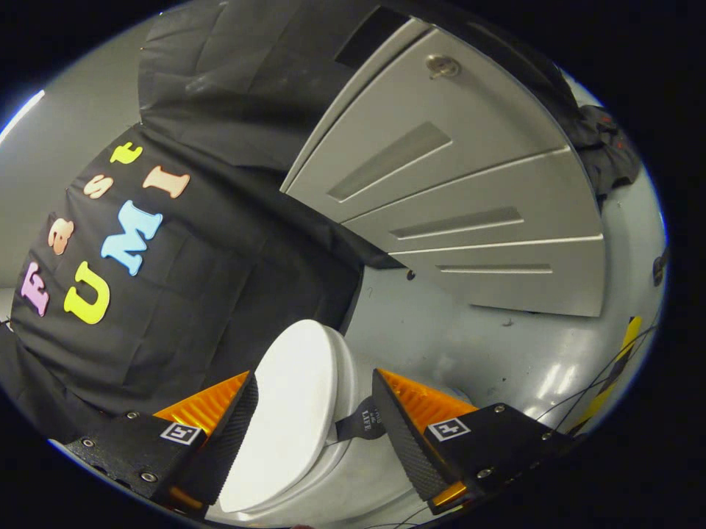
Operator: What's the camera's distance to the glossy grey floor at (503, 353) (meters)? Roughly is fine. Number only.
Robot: 0.44
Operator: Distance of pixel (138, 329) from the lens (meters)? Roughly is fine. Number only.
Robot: 0.71
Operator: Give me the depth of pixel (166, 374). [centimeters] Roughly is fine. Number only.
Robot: 69
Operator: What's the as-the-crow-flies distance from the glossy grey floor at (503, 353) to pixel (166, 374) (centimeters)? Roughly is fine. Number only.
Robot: 120
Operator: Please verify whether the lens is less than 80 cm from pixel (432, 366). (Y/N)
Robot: Y
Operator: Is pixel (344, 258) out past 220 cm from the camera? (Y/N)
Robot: N
